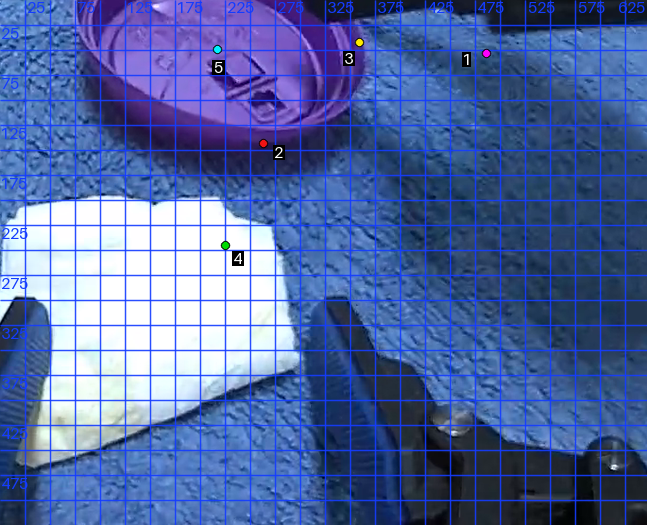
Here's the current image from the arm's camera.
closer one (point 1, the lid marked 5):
lid marked 5
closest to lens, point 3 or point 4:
point 4
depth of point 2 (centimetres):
14.9
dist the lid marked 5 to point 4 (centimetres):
7.2
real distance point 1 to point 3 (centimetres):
7.5
